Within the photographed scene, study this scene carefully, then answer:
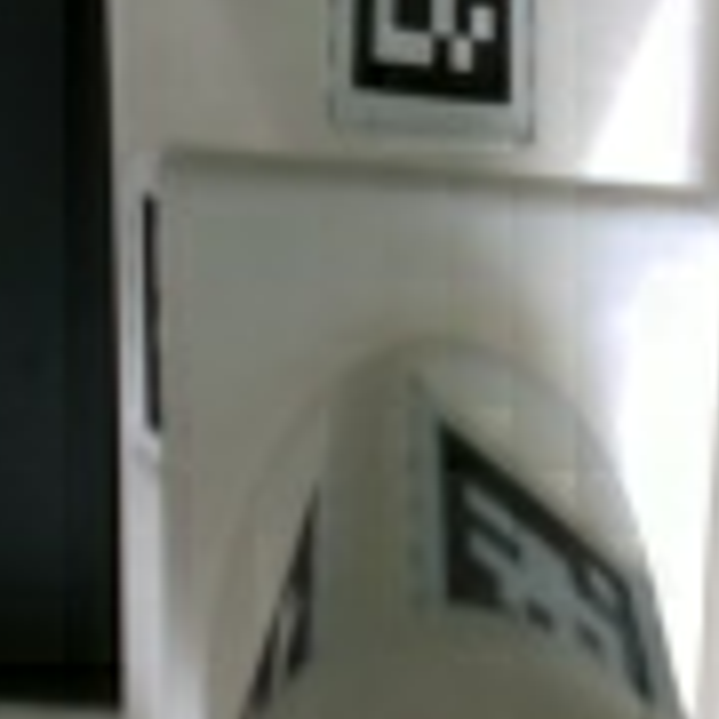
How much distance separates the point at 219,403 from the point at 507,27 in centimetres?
5.5

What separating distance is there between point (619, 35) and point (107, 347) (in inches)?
3.16

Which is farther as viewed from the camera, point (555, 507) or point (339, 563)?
point (555, 507)

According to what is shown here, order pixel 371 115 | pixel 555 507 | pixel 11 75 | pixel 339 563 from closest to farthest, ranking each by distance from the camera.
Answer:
1. pixel 339 563
2. pixel 555 507
3. pixel 371 115
4. pixel 11 75

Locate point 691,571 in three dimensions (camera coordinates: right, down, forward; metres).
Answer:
(0.035, 0.012, 0.129)

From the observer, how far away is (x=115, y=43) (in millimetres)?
175

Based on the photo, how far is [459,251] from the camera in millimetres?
123

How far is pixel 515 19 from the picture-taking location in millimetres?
162

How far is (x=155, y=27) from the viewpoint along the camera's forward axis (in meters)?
0.170

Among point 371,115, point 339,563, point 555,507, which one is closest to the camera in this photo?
point 339,563

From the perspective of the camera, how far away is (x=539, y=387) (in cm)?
12.3

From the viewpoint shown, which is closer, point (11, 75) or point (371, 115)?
point (371, 115)

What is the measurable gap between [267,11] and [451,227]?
4.9 cm

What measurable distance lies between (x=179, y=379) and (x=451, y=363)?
28mm

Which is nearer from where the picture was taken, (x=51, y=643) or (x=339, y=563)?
(x=339, y=563)

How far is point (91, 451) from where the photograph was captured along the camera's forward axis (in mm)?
196

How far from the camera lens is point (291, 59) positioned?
16.2cm

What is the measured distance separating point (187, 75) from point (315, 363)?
0.051 metres

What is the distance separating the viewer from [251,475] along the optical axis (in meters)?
0.128

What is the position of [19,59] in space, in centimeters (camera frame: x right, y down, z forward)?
(-4.8, -2.4, 18.3)

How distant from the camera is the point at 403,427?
0.356 feet

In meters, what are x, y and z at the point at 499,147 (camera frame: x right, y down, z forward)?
(0.018, -0.015, 0.159)
